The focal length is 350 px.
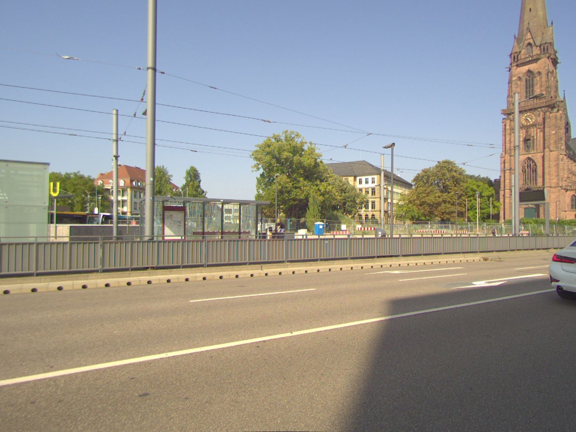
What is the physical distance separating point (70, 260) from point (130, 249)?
4.70 feet

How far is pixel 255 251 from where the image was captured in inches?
461

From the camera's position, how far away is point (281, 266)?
11774 millimetres

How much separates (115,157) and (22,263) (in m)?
11.8

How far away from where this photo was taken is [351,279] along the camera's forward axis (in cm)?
975

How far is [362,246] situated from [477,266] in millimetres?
4169

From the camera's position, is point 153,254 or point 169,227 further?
point 169,227

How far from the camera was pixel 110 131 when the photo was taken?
19033mm

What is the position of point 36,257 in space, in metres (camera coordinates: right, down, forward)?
(-6.17, 0.97, 8.66)

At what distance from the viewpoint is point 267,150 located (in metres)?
74.9

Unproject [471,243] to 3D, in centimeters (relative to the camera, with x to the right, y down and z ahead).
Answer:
(925, 134, 1791)

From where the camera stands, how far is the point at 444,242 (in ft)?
55.4

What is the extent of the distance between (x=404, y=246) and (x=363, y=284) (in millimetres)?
7206

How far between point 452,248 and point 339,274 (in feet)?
29.2

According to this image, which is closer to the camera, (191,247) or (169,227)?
(191,247)

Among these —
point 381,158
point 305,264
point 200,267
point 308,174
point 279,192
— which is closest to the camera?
point 200,267

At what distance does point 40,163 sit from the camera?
17.8m

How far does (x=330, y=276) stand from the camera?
34.2ft

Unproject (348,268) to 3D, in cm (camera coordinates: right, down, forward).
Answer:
(216, 180, 1264)

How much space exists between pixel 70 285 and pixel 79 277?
1.77 feet

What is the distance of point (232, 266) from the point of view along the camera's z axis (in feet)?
36.5

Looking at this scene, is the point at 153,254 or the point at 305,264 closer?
the point at 153,254

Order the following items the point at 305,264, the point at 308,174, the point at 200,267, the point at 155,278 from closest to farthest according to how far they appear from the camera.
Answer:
the point at 155,278 < the point at 200,267 < the point at 305,264 < the point at 308,174
